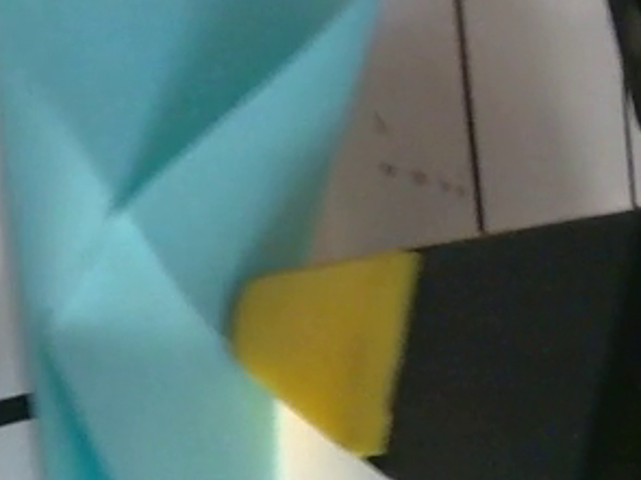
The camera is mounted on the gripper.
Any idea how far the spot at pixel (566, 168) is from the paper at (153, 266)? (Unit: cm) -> 15.7 centimetres
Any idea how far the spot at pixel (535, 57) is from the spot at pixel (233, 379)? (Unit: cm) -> 14.5 centimetres
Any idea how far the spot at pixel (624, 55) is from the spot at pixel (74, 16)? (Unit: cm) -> 10.9 centimetres
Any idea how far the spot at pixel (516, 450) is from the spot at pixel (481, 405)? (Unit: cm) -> 0.9 centimetres
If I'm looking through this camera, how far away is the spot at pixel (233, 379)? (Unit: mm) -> 157 millimetres
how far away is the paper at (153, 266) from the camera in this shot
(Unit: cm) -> 14.6 centimetres
